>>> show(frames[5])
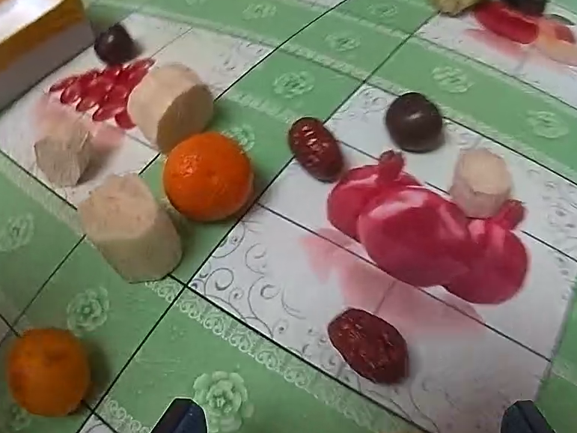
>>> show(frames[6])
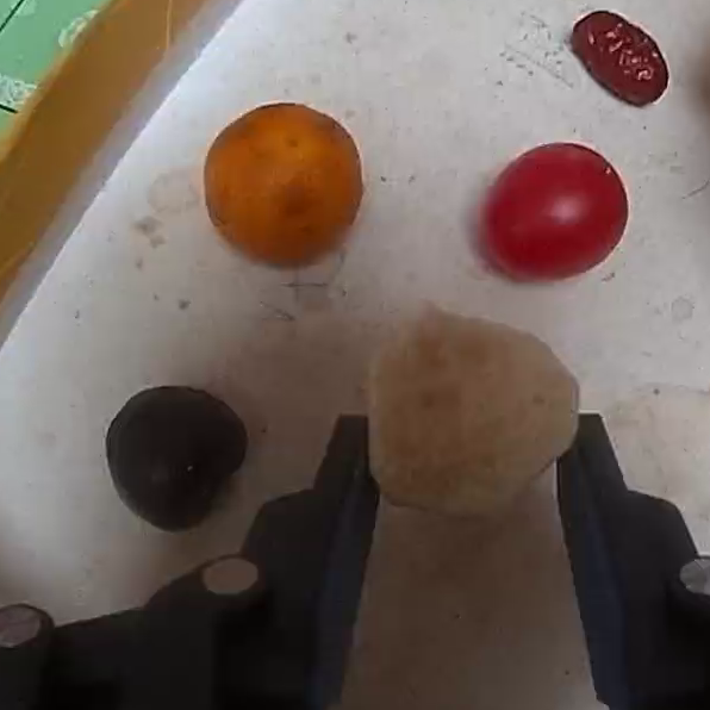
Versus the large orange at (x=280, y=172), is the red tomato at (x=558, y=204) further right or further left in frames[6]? Right.
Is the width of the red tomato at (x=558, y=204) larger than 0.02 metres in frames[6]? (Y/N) Y.
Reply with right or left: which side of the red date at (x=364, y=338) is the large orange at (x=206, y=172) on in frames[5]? Left.
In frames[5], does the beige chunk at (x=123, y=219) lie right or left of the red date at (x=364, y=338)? Left.
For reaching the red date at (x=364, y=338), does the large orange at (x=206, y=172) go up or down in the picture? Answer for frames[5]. Down.
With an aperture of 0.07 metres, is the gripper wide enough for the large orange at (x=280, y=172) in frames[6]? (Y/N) Y.
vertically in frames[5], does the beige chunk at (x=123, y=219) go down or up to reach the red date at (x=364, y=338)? Down.
